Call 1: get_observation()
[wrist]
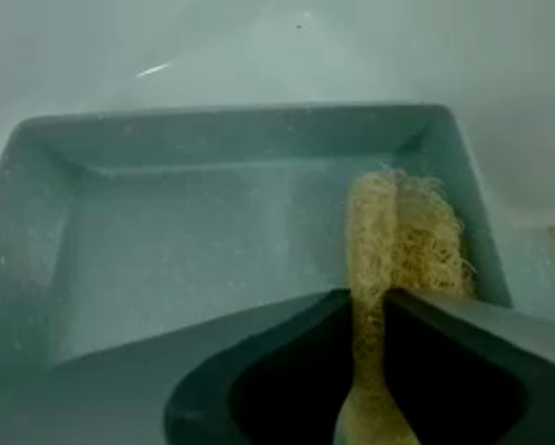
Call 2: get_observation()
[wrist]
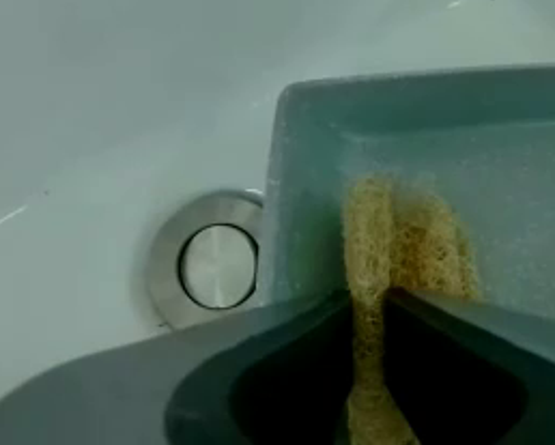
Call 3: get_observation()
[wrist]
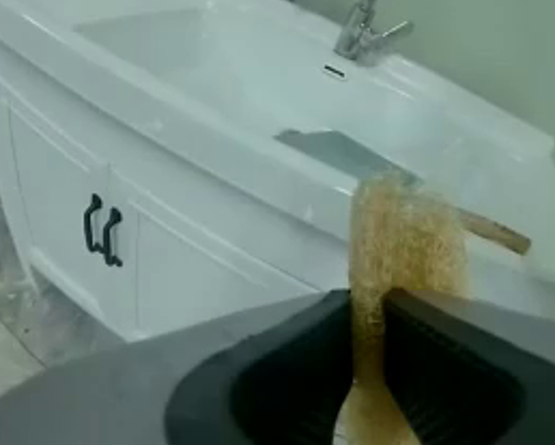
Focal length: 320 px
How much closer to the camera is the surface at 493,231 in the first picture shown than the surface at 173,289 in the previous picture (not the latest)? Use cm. 4.5 centimeters
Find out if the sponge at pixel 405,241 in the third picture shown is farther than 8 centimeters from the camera yes
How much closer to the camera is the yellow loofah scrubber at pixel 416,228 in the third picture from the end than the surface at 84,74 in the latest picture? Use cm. 17.8 centimeters
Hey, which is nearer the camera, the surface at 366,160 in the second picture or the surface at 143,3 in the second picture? the surface at 143,3 in the second picture
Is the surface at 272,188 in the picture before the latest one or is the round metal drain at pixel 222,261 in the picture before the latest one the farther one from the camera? the round metal drain at pixel 222,261 in the picture before the latest one
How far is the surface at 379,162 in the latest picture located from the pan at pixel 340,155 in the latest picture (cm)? about 7.7 centimeters
